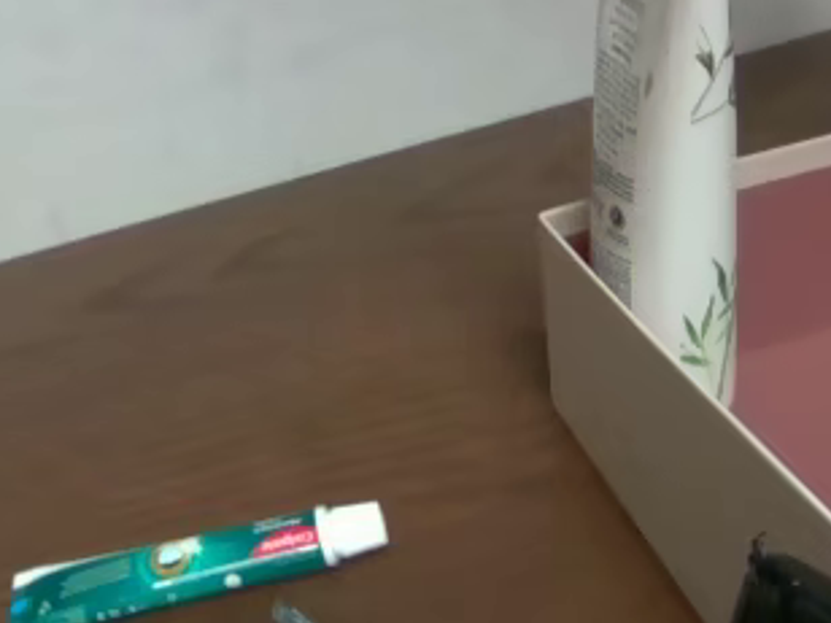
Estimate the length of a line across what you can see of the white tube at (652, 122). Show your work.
True size ≈ 4.2 cm
Edges: (594, 122), (735, 122)
Apparent size = 735 − 594 = 141 px
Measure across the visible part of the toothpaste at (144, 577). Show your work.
True size ≈ 14.3 cm
Edges: (11, 612), (382, 516)
Apparent size = √((382 − 11)² + (612 − 516)²) = 383 px
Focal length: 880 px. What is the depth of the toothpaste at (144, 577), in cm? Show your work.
Depth = focal length × true size / apparent size = 880 × 14.3 / 383 = 32.9 cm
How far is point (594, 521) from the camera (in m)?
0.31
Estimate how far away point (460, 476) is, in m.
0.35
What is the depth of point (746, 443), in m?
0.21
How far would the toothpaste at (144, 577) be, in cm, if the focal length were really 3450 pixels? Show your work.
Depth = focal length × true size / apparent size = 3450 × 14.3 / 383 = 128.8 cm
